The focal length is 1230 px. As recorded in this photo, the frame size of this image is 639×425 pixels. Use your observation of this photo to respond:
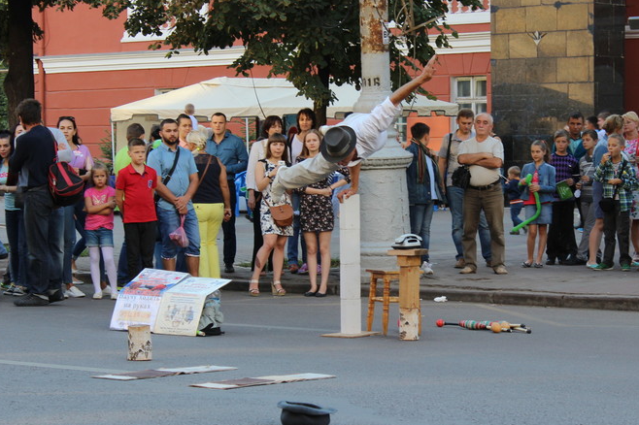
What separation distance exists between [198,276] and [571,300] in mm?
4082

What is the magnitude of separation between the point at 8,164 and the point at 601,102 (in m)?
14.1

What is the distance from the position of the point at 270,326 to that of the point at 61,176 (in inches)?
122

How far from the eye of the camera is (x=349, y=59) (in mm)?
15966

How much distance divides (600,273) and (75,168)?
624 centimetres

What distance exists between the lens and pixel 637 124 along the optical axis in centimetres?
1517

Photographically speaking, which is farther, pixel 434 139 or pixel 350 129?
pixel 434 139

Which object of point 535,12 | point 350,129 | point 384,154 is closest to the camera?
point 350,129

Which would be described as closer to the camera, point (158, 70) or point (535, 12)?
point (535, 12)

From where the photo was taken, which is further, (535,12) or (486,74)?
(486,74)

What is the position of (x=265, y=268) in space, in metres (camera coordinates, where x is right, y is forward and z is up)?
(-0.68, 15.65, -0.71)

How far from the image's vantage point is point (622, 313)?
39.7 ft

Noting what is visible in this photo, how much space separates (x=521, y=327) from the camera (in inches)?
421

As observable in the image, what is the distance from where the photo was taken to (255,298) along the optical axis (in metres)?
13.8

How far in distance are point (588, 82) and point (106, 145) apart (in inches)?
628

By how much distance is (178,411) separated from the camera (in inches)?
285

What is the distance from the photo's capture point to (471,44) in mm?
30152

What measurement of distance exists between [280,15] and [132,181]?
10.2 feet

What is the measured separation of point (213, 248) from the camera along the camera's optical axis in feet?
44.3

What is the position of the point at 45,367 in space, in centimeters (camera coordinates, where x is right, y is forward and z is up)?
(-198, 894, -112)

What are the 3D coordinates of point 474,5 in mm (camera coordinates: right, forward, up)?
(2117, 16707, 2834)

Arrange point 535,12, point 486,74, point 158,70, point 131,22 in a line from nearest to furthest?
point 131,22
point 535,12
point 486,74
point 158,70

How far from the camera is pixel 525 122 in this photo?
970 inches
